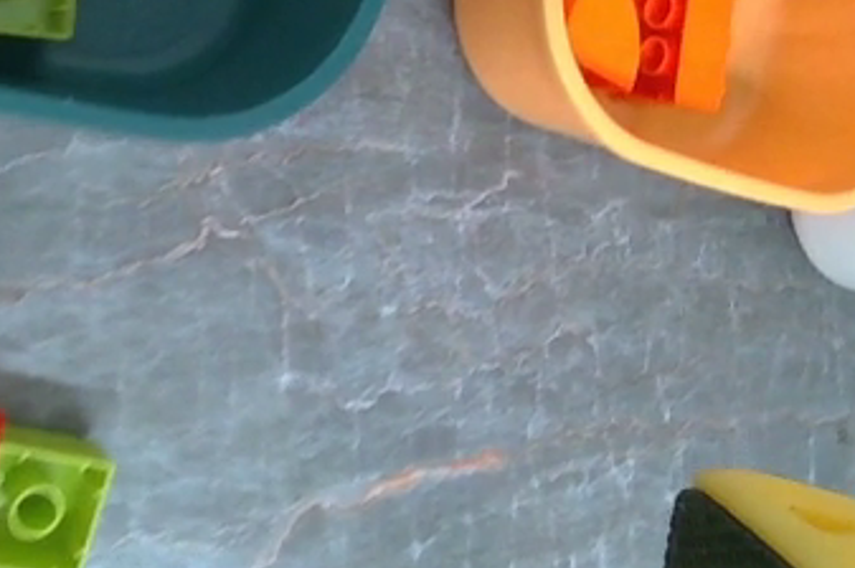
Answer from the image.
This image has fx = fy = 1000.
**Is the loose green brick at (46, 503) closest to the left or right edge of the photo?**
left

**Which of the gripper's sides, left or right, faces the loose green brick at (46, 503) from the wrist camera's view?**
left

